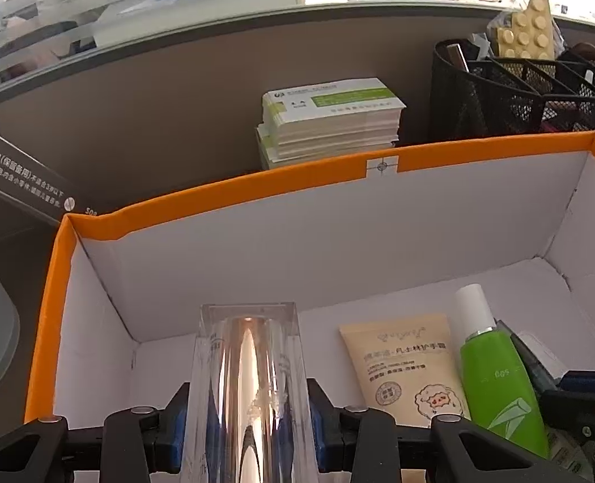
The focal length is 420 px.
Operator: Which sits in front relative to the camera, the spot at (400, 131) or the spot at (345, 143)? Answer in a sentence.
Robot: When the spot at (400, 131) and the spot at (345, 143) are compared by distance to the camera, the closer is the spot at (345, 143).
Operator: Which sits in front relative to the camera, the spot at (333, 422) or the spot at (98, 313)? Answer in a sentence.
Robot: When the spot at (333, 422) and the spot at (98, 313) are compared by distance to the camera, the closer is the spot at (333, 422).
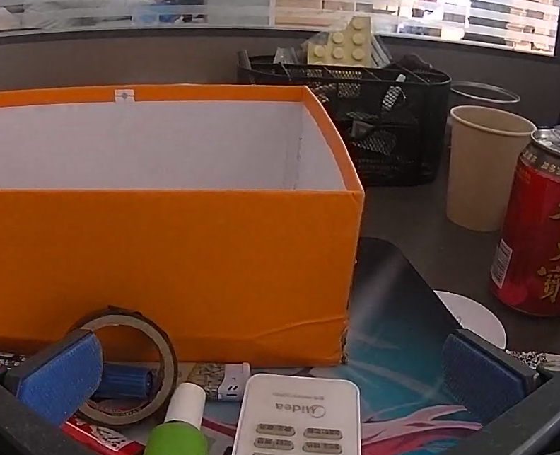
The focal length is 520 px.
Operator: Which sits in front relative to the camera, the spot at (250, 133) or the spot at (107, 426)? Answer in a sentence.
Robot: When the spot at (250, 133) and the spot at (107, 426) are compared by distance to the camera, the closer is the spot at (107, 426).
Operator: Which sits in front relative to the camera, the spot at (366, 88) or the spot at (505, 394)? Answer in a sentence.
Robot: When the spot at (366, 88) and the spot at (505, 394) are compared by distance to the camera, the closer is the spot at (505, 394).
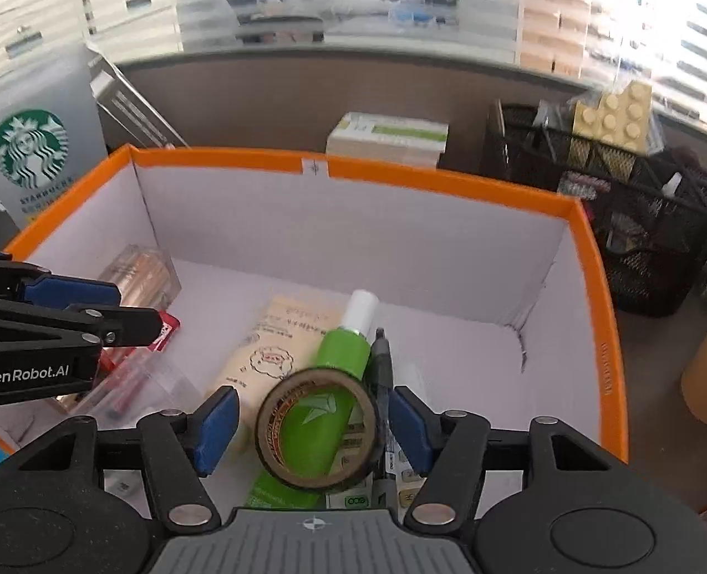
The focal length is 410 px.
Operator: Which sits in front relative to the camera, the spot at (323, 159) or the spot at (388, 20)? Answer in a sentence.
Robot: When the spot at (323, 159) and the spot at (388, 20) are compared by distance to the camera, the closer is the spot at (323, 159).
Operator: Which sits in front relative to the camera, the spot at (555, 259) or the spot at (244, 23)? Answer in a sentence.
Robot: When the spot at (555, 259) and the spot at (244, 23) are compared by distance to the camera, the closer is the spot at (555, 259).
